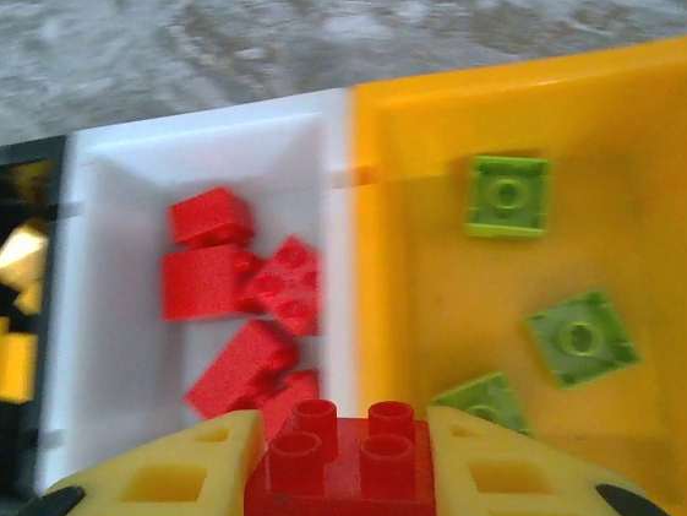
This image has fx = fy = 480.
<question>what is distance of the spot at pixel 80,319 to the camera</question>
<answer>Its depth is about 18.5 cm.</answer>
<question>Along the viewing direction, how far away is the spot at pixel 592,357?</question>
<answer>Maybe 18.7 cm.</answer>
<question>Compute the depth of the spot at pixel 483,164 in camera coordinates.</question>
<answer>20.7 cm.</answer>
